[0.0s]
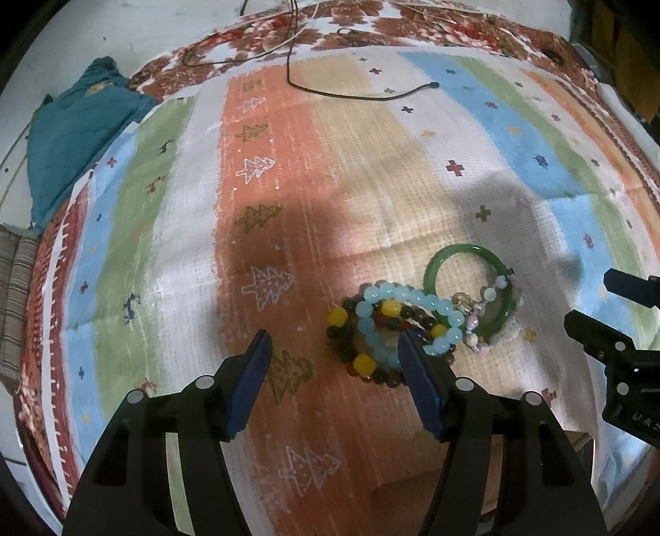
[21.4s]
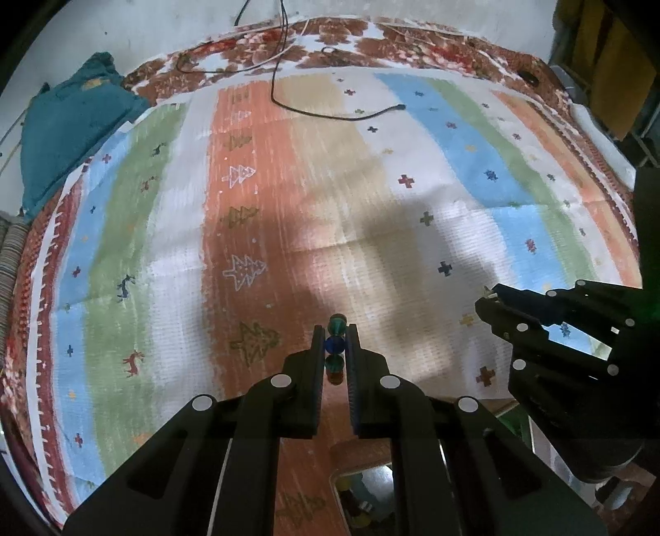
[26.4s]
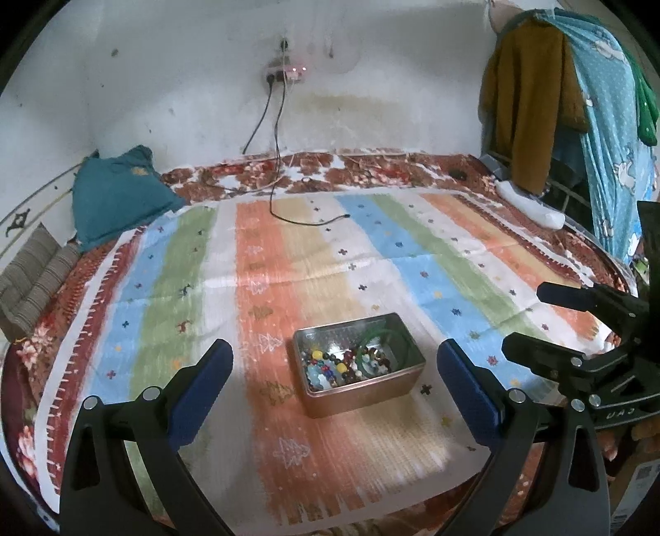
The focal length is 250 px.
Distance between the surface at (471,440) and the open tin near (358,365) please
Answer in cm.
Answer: 18.8 cm.
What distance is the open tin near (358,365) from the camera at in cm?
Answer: 33.1 cm.
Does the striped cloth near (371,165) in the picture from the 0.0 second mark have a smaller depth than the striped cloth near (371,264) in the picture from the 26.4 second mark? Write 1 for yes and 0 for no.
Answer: 1
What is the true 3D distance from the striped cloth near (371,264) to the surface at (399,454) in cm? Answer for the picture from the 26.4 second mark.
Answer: 37.1 cm.
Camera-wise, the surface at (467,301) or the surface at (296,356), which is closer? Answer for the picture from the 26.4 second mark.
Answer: The surface at (296,356).
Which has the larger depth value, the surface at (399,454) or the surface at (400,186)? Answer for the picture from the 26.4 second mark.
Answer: The surface at (400,186).
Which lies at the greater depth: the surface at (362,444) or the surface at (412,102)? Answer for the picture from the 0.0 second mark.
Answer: The surface at (412,102).
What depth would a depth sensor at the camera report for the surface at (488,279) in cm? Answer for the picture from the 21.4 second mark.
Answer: 23.0 cm.
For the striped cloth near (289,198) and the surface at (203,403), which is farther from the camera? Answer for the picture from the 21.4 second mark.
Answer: The striped cloth near (289,198).
